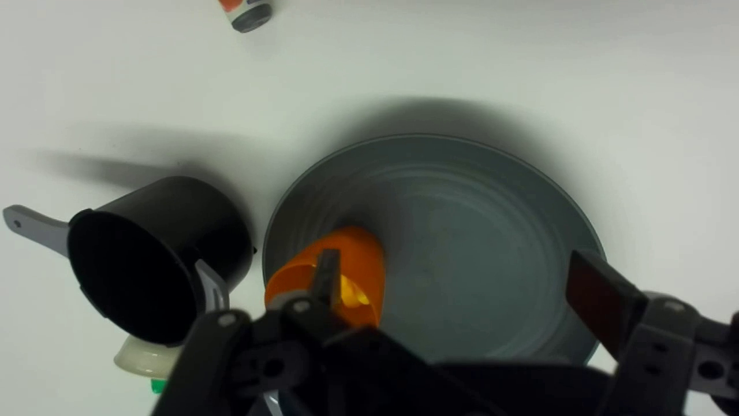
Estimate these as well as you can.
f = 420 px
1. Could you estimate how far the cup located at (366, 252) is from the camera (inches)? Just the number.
11.8
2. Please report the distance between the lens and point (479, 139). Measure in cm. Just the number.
28.4
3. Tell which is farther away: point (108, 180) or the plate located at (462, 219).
point (108, 180)
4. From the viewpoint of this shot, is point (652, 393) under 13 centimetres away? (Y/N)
Y
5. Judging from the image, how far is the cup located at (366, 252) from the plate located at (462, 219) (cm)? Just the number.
7.5
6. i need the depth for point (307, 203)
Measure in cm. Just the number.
31.0
